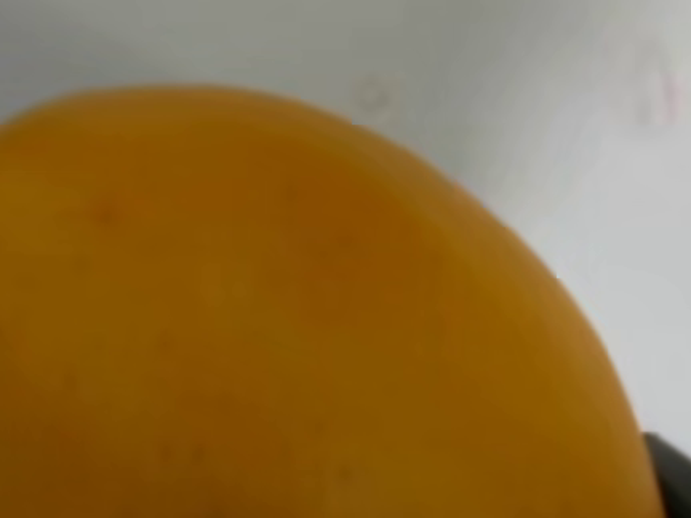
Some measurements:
Prompt: Distance of pixel column 418, row 67 from the lens?
[A] 8.6 cm
[B] 16.9 cm
Response: [B] 16.9 cm

Prompt: Find the depth of pixel column 312, row 83.
[A] 17.0 cm
[B] 25.2 cm
Response: [A] 17.0 cm

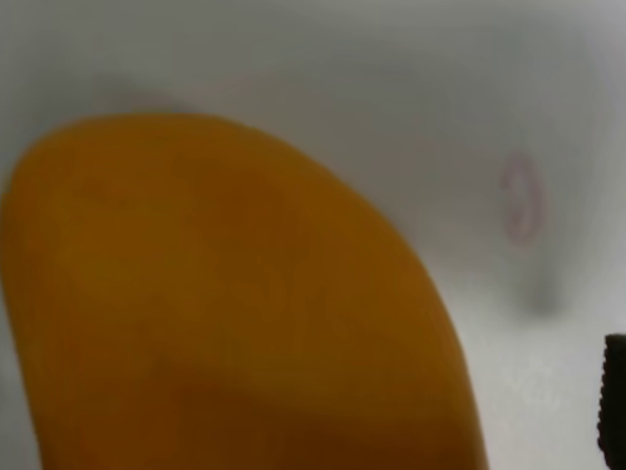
Prompt: Distance of pixel column 345, row 4 from the lens?
[A] 13.3 cm
[B] 28.4 cm
Response: [A] 13.3 cm

Prompt: Find the depth of pixel column 571, row 21.
[A] 6.8 cm
[B] 13.3 cm
Response: [B] 13.3 cm

